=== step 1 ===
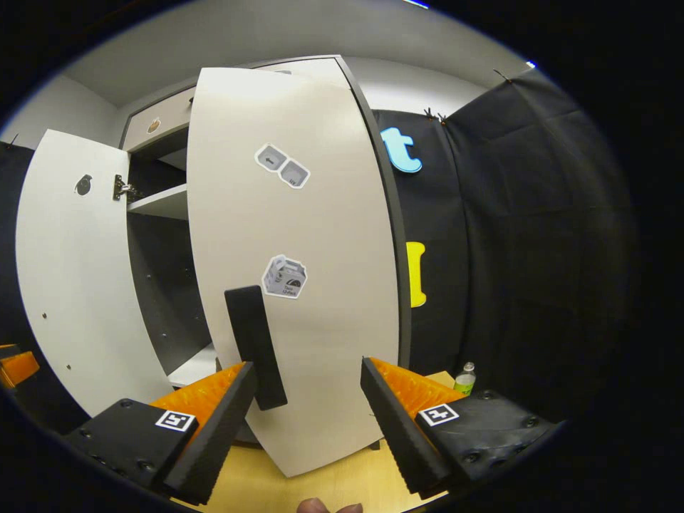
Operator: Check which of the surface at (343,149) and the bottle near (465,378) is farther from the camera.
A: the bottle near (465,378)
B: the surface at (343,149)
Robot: A: the bottle near (465,378)
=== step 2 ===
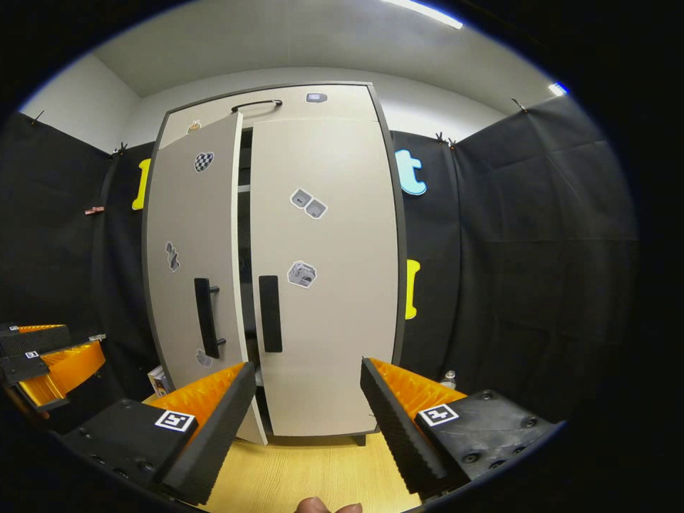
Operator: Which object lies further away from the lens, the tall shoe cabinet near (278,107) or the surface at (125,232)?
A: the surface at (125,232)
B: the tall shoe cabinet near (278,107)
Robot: A: the surface at (125,232)
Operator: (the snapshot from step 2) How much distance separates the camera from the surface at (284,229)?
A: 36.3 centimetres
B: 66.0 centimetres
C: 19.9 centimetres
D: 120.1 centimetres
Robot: A: 36.3 centimetres
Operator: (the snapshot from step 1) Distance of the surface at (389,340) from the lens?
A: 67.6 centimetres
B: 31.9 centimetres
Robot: B: 31.9 centimetres
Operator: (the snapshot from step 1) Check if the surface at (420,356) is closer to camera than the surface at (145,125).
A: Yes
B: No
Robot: B: No
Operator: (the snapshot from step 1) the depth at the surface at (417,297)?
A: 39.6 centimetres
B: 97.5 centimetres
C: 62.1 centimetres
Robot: B: 97.5 centimetres
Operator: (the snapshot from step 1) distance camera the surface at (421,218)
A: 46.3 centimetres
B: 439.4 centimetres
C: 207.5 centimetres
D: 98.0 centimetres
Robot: D: 98.0 centimetres
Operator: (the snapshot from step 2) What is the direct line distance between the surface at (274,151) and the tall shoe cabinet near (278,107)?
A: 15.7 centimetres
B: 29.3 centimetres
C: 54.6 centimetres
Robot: A: 15.7 centimetres
